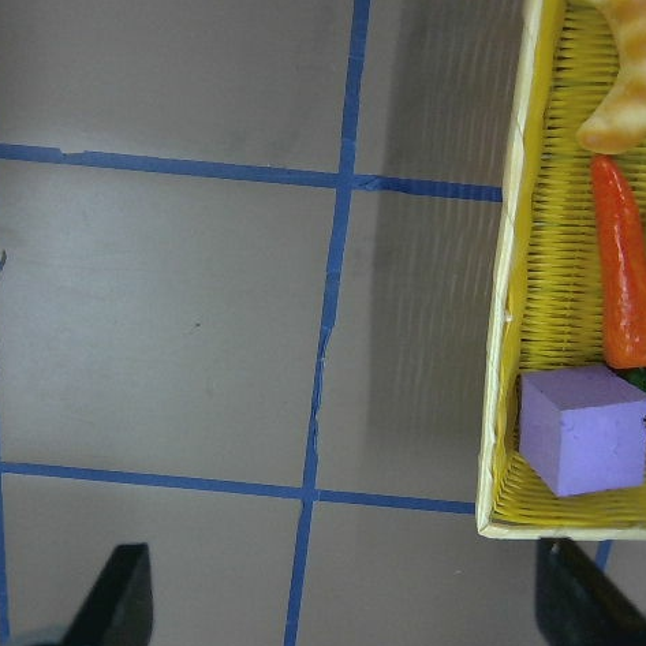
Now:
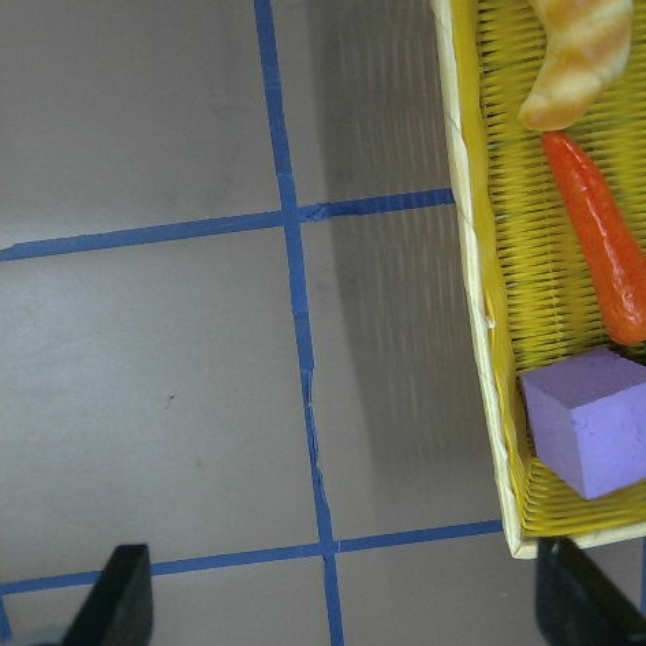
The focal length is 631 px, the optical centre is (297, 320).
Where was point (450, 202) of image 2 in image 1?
[494, 200]
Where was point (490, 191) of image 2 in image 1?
[534, 198]
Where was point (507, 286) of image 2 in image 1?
[528, 289]
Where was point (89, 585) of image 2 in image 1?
[83, 480]
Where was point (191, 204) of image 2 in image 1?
[257, 149]
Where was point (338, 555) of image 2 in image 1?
[316, 503]
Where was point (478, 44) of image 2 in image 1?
[555, 58]
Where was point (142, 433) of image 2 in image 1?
[163, 352]
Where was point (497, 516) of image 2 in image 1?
[468, 497]
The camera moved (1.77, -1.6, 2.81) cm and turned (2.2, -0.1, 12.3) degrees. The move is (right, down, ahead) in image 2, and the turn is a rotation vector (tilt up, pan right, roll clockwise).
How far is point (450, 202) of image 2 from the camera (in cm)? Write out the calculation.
Match in image 1: (494, 200)
Lens distortion: small
Corrected for the turn = (494, 200) rotated by (-2.2, 0.1, -12.3) degrees = (466, 186)
Shift in x = 466 - 450 = 16 px
Pixels from centre = 466 - 297 = 169 px
Depth = (focal length × move right - pixels from centre × move ahead) / shift = (631 × 1.77 - 169 × 2.81) / 16 = (1116.87 - 474.89) / 16 = 641.98 / 16 = 40.1 cm
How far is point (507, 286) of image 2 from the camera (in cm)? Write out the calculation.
Match in image 1: (528, 289)
Lens distortion: small
Corrected for the turn = (528, 289) rotated by (-2.2, 0.1, -12.3) degrees = (519, 265)
Shift in y = 265 - 286 = -21 px
Pixels from centre = 265 - 320 = -55 px
Depth = (focal length × move down - pixels from centre × move ahead) / shift = (631 × (-1.6) - (-55) × 2.81) / (-21) = (-1009.6 - (-154.55)) / (-21) = -855.05 / (-21) = 40.7 cm
